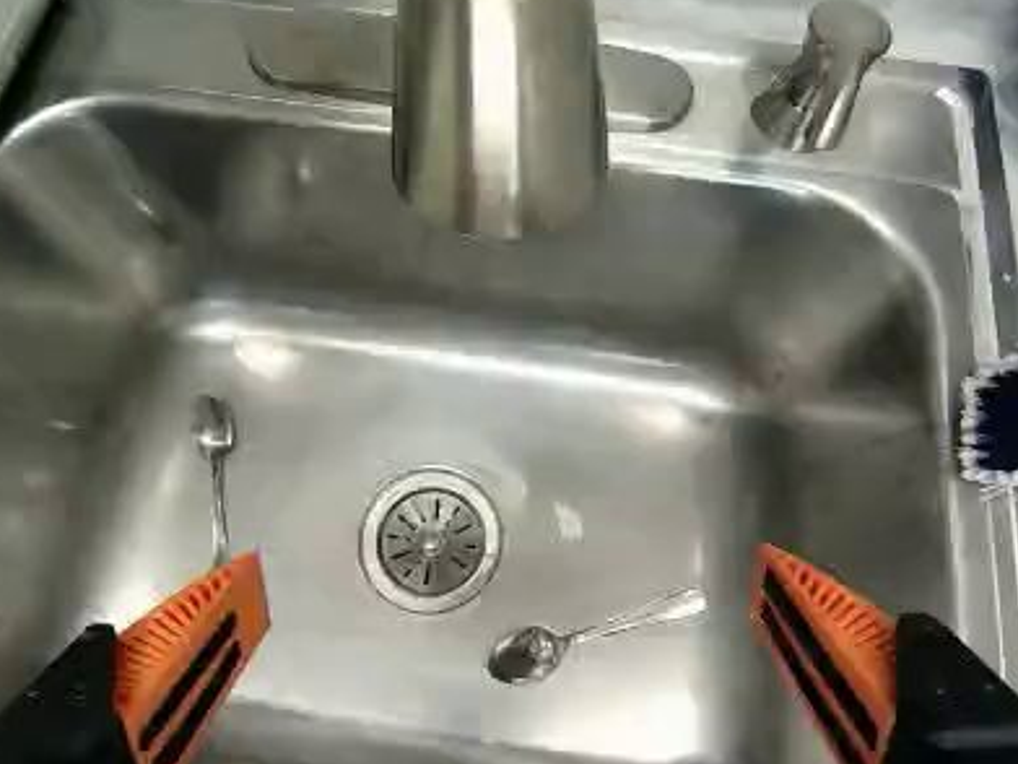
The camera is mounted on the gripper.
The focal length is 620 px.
Grasp planning: width of the drain (inches)? Answer in JSON. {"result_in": 4}
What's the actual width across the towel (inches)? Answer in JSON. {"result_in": null}
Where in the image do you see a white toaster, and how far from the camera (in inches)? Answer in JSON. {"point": null, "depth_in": null}
Camera distance of the faucet (inches)? Answer in JSON. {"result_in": 5}
